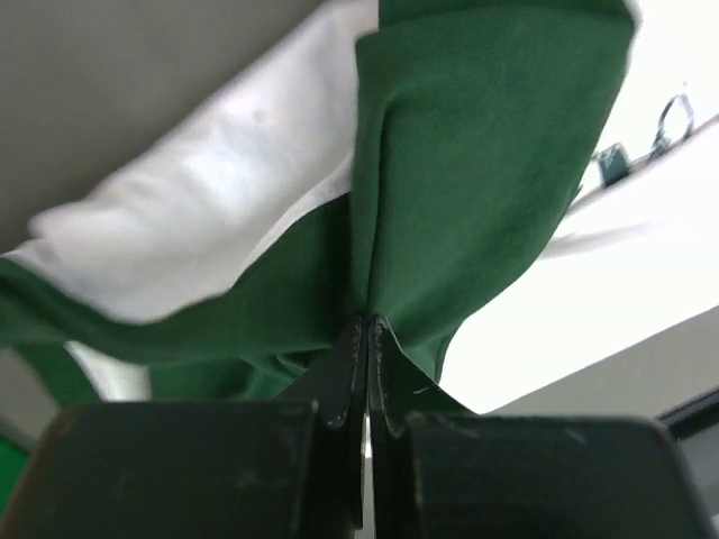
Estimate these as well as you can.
Which is the more faraway one, pixel (273, 378) or pixel (130, 234)? Answer in JSON.
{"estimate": "pixel (273, 378)"}
depth from camera for pixel (193, 192)
Measure in meters. Round it. Answer in JSON.
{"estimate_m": 0.18}
Give an estimate of the distance between pixel (273, 378) and pixel (538, 222). Measure in meters. Round it. Answer in JSON.
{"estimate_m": 0.15}
distance camera pixel (538, 222)
Measure in meters. Round it. Answer in JSON.
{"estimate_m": 0.19}
What's nearer the camera in this picture, pixel (354, 229) or pixel (288, 359)? Answer in JSON.
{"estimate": "pixel (354, 229)"}
how far away is pixel (19, 386) from the camera in this shot
Measure in meters. Round it. Answer in JSON.
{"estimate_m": 0.23}
Tell me the distance between pixel (288, 359) and pixel (19, 386). Measure in meters. Round it. Answer in JSON.
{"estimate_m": 0.15}
